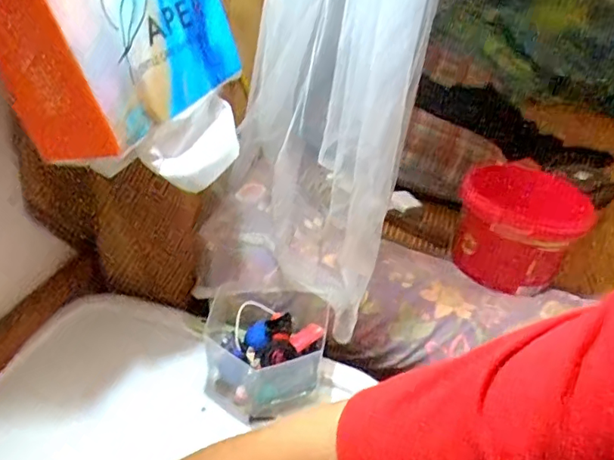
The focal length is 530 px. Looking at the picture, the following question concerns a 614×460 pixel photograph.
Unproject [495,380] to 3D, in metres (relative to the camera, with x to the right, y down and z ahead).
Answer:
(0.080, 0.064, 0.226)

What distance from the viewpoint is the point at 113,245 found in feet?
1.907

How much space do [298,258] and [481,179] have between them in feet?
1.043

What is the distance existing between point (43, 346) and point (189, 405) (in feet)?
0.512

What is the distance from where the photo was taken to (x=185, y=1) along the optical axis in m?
0.429

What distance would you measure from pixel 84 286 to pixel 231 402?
0.212m

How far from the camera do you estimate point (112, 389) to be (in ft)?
1.745

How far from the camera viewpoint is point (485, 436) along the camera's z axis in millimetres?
214

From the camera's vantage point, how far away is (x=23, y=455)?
469 mm

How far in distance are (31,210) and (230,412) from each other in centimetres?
29.5

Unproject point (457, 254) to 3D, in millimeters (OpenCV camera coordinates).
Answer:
(209, 34, 742)

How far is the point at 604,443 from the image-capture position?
19.4 centimetres

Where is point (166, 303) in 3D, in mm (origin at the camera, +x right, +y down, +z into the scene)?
(-162, 85, 617)

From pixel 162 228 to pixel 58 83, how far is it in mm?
233

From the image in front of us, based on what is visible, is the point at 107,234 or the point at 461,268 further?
the point at 461,268

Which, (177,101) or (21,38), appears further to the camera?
(177,101)

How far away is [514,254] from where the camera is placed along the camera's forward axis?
0.704 meters

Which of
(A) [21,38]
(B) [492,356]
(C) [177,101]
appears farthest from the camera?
(C) [177,101]

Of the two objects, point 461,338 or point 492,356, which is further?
point 461,338

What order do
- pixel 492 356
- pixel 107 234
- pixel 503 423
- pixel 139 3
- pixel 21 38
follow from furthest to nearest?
pixel 107 234 → pixel 139 3 → pixel 21 38 → pixel 492 356 → pixel 503 423

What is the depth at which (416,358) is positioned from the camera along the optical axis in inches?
23.43

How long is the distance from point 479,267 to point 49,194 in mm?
550

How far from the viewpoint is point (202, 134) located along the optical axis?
1.544 feet
